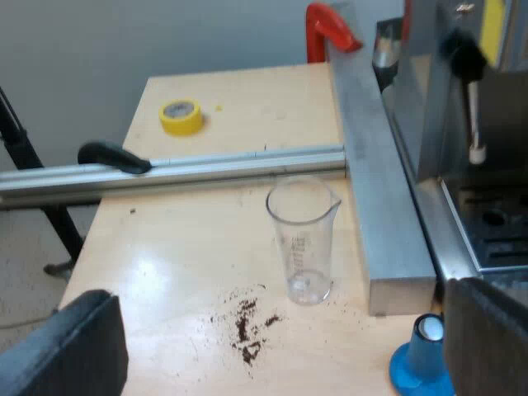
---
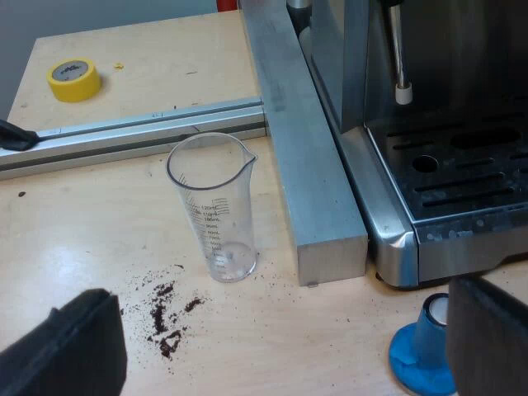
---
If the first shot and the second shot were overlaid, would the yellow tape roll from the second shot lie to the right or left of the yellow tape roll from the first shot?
left
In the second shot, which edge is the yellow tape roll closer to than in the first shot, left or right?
left
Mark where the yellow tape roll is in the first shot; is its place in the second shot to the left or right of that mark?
left
